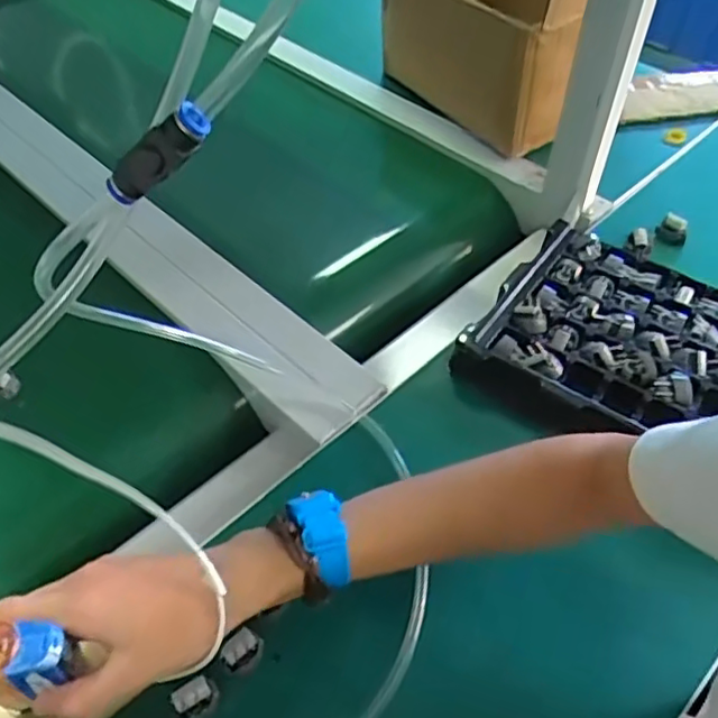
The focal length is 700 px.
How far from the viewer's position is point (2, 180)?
81.0 centimetres

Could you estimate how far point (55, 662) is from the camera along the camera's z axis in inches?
13.85

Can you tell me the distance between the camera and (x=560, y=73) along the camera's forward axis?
0.719 meters

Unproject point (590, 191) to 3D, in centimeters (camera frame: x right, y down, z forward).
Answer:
(34.9, -25.2, 105.7)

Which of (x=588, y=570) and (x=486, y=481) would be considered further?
(x=588, y=570)

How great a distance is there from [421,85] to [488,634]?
62.8 cm

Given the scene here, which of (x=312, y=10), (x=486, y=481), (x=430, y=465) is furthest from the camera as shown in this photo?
(x=312, y=10)

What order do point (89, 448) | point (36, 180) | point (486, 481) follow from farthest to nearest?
point (36, 180) > point (89, 448) > point (486, 481)

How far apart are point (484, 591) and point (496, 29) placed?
50.9 centimetres

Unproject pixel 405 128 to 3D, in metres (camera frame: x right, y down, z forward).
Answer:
(0.056, -0.276, 0.841)

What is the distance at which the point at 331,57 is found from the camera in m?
0.948

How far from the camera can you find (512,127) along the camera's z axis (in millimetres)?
819

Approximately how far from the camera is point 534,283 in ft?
2.084

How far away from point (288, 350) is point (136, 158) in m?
0.355

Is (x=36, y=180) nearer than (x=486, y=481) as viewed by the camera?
No

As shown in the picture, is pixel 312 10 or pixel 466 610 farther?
pixel 312 10

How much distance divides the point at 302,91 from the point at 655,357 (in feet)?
2.028

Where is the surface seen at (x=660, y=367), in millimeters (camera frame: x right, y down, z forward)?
(241, 7, 563)

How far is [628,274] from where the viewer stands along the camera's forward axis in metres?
0.636

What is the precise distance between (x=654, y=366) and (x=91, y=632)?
447mm

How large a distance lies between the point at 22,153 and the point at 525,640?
73.6 centimetres

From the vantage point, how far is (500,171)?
0.776 meters

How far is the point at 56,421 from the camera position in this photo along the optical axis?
23.83 inches
